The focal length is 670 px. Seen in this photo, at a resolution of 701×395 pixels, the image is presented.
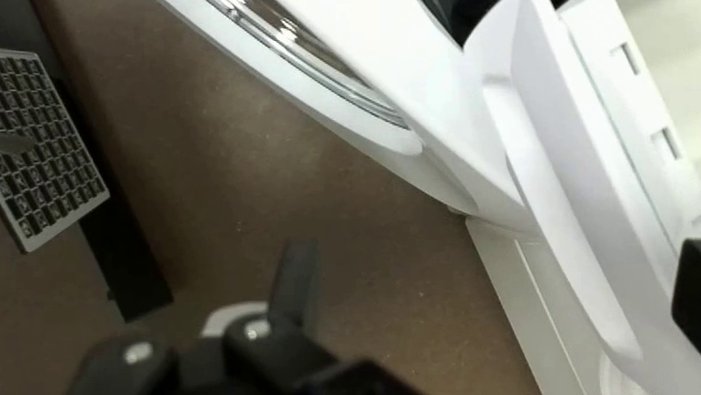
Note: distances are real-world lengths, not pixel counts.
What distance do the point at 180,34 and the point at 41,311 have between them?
1.492 feet

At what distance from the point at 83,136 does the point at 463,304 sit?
0.59 metres

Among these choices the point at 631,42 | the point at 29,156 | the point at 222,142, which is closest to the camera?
the point at 631,42

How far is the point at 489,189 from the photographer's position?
0.990ft

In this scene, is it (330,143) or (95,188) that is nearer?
(95,188)

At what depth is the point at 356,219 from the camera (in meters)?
1.02

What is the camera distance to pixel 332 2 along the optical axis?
24.4cm

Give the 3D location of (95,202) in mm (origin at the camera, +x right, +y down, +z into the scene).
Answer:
(-302, 6, 804)

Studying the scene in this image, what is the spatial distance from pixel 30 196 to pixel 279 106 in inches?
17.46

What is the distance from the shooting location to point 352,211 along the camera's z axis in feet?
3.34

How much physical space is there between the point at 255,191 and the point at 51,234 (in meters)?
0.40

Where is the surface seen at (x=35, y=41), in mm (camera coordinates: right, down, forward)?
(-432, -214, 926)

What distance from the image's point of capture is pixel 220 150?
39.66 inches

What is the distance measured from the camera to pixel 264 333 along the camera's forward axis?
4.53 inches

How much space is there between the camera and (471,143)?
27.4 cm

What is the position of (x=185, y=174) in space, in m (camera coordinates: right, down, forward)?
(-0.246, -0.035, 1.007)

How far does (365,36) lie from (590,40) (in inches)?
3.73

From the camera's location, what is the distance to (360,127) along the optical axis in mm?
558

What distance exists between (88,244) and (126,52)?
0.940ft

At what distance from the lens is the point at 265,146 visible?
1010mm

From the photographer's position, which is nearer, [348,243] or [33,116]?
[33,116]

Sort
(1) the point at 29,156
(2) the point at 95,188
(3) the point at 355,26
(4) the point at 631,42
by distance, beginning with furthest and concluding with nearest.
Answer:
(2) the point at 95,188, (1) the point at 29,156, (3) the point at 355,26, (4) the point at 631,42
